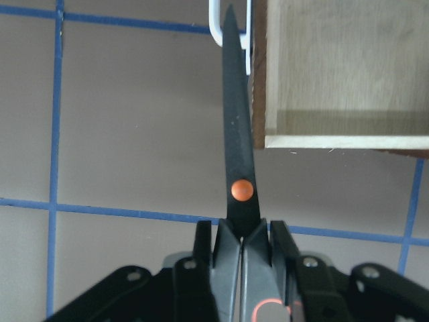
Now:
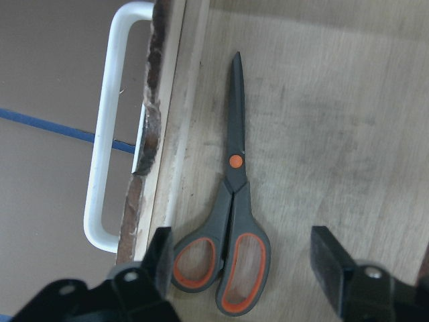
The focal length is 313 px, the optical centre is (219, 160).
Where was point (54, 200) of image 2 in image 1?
[148, 93]
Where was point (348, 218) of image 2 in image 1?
out of view
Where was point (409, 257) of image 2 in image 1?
out of view
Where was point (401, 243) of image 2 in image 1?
out of view
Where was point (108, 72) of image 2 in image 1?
out of view
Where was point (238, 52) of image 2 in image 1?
out of view
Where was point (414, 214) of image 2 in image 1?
out of view
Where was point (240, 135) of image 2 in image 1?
out of view
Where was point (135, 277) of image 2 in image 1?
on the gripper
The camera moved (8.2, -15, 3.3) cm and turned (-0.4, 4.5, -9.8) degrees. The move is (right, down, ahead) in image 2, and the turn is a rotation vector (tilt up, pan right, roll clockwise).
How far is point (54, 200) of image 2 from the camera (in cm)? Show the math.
Match in image 1: (148, 93)
Lens distortion: small
With the camera's turn undone = (148, 93) rotated by (0.4, -4.5, 9.8) degrees = (135, 76)
Parallax in y = 76 − 200 = -124 px
Pixels from centre = 76 − 160 = -84 px
Depth = (focal length × move down − pixels from centre × move ahead) / parallax = (313 × (-15) − (-84) × 3.3) / (-124) = (-4695 − (-277.2)) / (-124) = -4417.8 / (-124) = 35.6 cm
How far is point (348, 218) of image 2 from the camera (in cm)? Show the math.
Match in image 1: out of view, so can't triangulate
Depth ≈ 23.9 cm
